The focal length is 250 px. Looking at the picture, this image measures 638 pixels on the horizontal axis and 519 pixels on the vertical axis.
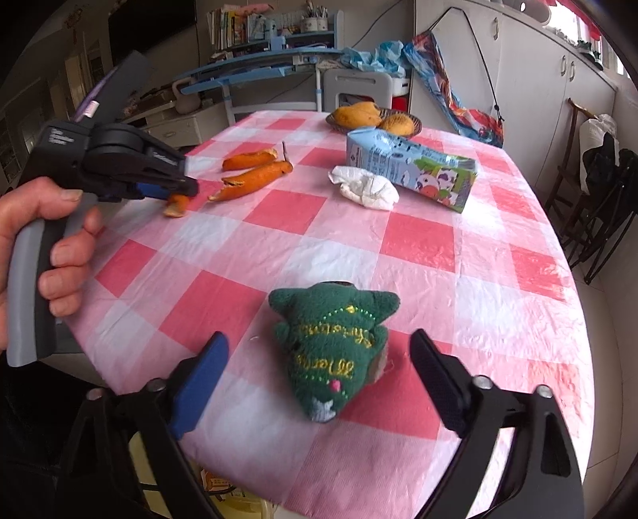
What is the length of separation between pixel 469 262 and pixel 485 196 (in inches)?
4.50

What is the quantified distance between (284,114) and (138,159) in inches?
14.52

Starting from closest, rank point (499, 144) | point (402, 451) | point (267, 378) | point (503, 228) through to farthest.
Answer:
point (402, 451) → point (267, 378) → point (503, 228) → point (499, 144)

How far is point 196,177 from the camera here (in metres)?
0.250

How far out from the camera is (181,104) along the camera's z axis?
1.043 metres

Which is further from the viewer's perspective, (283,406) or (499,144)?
(499,144)

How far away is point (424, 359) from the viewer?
92 millimetres

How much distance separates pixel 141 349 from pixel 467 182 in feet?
0.881

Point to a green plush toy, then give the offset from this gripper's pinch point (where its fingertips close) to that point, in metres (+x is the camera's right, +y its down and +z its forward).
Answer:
(335,351), offset (0.005, -0.003, -0.035)

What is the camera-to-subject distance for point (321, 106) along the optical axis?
104.5cm

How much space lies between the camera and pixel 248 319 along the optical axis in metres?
0.132

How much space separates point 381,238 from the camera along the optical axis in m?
0.171

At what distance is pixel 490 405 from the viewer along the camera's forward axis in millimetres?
53

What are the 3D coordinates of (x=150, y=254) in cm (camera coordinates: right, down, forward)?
(-14.4, -1.2, 17.0)

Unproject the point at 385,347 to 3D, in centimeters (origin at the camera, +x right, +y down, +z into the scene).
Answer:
(2.9, 3.6, 10.3)

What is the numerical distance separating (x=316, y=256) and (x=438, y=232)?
0.098 meters

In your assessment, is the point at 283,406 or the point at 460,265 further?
the point at 460,265

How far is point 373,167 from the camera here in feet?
0.663
